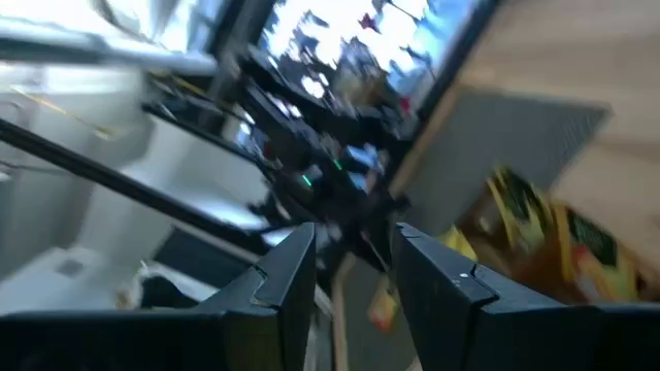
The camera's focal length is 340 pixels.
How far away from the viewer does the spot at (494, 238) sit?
0.322 meters
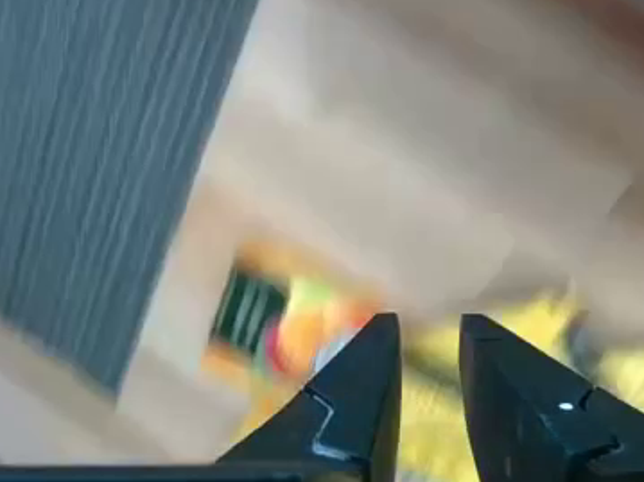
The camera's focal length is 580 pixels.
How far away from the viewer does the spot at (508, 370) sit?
0.078 meters
